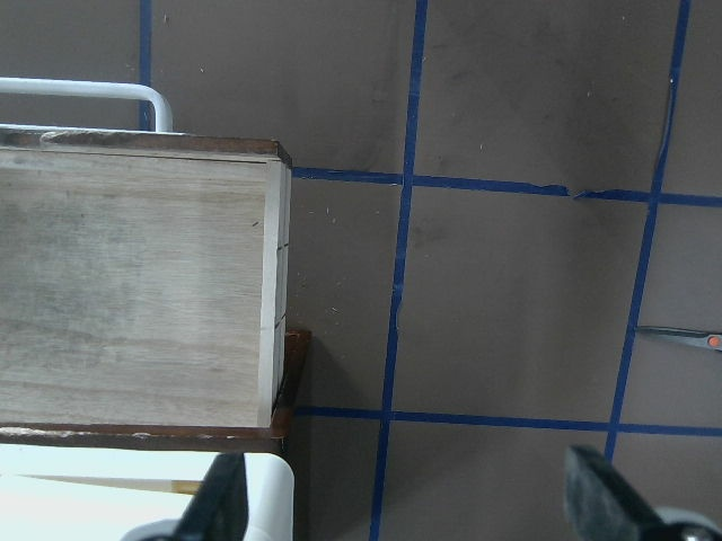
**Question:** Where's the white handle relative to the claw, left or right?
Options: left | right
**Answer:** left

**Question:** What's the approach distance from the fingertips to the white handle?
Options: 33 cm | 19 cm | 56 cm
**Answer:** 19 cm

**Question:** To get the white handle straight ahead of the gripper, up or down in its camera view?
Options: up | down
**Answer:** up

